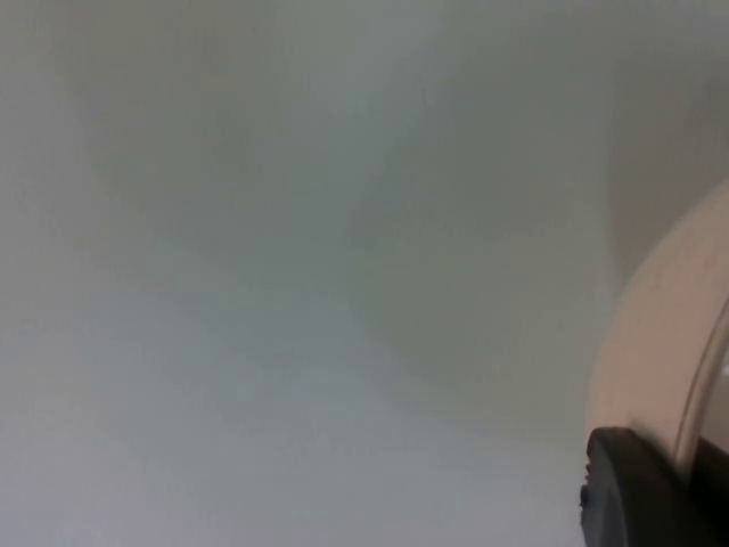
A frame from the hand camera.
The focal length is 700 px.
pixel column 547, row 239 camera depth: 22.8 centimeters
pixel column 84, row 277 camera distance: 22.1 centimeters
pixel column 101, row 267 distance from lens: 22.1 centimeters
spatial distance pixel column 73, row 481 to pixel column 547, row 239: 17.4 centimeters
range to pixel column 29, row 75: 21.1 centimeters
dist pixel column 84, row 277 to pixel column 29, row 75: 6.2 centimeters
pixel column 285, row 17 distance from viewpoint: 21.2 centimeters
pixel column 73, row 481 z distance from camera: 23.1 centimeters
